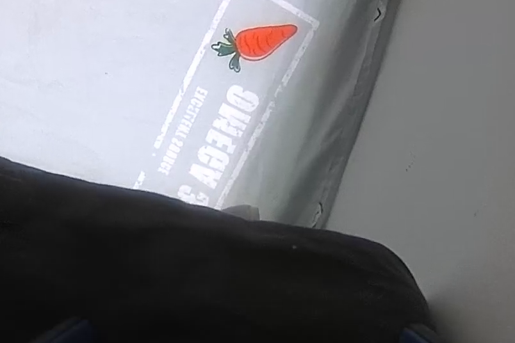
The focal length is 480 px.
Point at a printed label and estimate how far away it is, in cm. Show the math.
Pixel: (249, 54)
Endpoints: (183, 78), (267, 122)
Apparent size = √((267 − 183)² + (122 − 78)²) = 95 px
Physical size ≈ 7.7 cm
Depth = focal length × physical size ÷ apparent size = 480 × 7.7 ÷ 95 = 38.9 cm
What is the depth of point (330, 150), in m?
0.406
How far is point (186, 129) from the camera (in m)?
0.385
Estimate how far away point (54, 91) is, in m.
0.350
